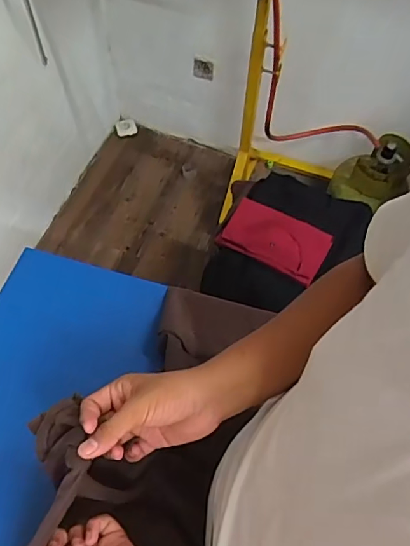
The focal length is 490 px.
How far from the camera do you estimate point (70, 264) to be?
2.926ft

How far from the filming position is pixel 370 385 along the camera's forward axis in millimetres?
298

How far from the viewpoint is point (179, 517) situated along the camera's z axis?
0.633 meters

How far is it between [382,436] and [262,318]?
0.571 meters

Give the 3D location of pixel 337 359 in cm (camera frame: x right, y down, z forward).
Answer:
(9.5, 6.2, 34.8)

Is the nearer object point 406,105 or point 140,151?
point 406,105

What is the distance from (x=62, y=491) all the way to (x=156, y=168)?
170.1cm

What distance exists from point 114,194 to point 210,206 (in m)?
0.376

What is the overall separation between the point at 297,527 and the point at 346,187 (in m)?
1.429

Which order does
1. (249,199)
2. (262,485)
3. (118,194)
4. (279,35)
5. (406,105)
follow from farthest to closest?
1. (118,194)
2. (406,105)
3. (279,35)
4. (249,199)
5. (262,485)

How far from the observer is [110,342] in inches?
34.20

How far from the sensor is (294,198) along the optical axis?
1.306 meters

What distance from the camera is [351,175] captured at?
1.587 metres

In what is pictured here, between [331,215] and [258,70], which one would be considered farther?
[258,70]

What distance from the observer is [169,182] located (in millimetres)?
2015

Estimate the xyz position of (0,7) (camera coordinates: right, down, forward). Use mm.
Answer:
(-525, -674, 1343)

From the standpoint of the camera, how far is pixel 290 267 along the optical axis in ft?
3.867

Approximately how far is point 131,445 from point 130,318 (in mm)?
392

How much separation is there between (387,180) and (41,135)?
3.576ft

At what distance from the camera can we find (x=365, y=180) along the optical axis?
1551 mm

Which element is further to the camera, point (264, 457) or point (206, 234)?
point (206, 234)

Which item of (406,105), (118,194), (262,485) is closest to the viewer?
(262,485)

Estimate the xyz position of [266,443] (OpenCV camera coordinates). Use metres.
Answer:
(0.054, 0.150, 0.419)
